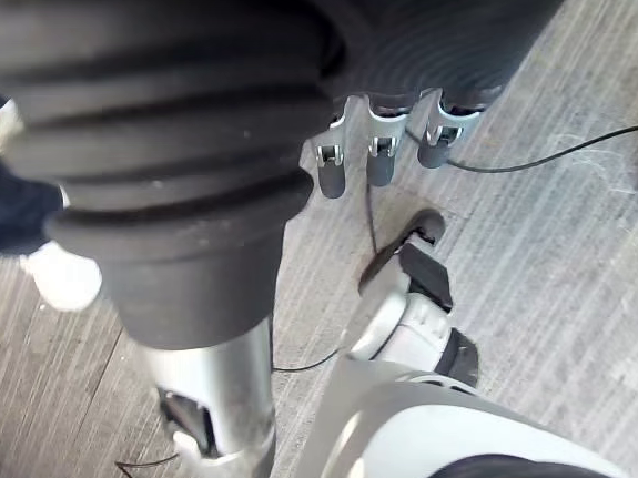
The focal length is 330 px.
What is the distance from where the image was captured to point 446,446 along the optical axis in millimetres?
98

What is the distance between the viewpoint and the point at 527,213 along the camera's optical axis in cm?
60.3

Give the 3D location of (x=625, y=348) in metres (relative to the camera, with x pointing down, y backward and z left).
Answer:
(0.203, -0.629, -0.566)

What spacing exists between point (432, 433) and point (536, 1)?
0.378 ft

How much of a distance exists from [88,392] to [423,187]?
82.3 cm

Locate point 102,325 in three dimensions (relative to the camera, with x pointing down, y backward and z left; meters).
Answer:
(0.184, -0.691, 0.460)

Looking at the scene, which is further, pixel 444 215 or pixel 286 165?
pixel 444 215

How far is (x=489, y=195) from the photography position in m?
0.603

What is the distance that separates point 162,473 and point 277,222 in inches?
36.46

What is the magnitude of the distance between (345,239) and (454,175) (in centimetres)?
22.0

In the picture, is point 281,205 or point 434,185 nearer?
point 281,205

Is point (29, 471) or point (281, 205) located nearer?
point (281, 205)

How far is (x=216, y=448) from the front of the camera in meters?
0.089

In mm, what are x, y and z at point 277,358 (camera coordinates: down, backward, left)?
(243, -672, 83)

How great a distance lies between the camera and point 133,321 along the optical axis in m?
0.068

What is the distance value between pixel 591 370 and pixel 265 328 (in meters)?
0.798

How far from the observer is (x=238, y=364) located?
0.259 feet

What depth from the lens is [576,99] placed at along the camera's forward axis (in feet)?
1.861

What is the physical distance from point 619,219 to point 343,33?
0.743 meters

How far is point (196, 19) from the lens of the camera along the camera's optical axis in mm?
45

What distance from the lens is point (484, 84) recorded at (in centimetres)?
10.8
